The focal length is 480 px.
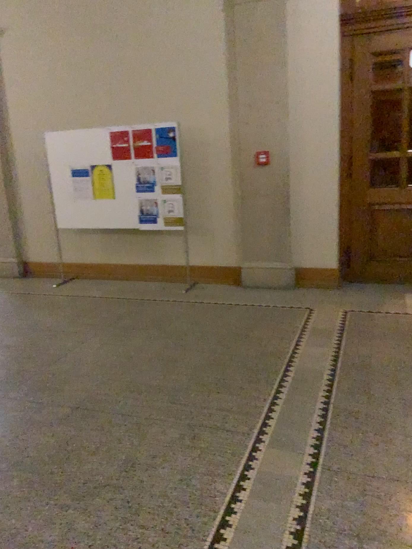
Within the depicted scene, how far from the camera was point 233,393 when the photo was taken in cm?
317

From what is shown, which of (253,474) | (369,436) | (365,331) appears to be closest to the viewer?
(253,474)

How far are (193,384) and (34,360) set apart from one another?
1421 millimetres

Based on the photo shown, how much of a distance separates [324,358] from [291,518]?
66.2 inches

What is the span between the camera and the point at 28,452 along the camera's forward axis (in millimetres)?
2660

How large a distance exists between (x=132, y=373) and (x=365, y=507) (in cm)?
191

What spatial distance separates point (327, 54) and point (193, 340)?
3250 mm

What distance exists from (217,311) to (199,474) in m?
2.52

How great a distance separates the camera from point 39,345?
420 cm

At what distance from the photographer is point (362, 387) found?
10.4 feet

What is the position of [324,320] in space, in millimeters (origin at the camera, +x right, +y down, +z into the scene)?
(1100, 424, 4422)

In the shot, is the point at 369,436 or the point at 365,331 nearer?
the point at 369,436

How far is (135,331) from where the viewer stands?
4.39 meters

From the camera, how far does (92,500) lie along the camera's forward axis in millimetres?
2255

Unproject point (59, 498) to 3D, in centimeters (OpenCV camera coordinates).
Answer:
(-70, 107, 228)

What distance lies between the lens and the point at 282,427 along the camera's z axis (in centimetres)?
276

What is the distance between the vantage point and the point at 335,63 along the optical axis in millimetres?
4887

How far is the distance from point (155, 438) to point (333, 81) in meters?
3.98

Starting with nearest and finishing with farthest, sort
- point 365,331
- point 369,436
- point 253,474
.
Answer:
point 253,474 → point 369,436 → point 365,331

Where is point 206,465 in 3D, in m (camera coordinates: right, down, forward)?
(0.00, 0.98, 2.45)

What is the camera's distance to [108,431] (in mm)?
2809
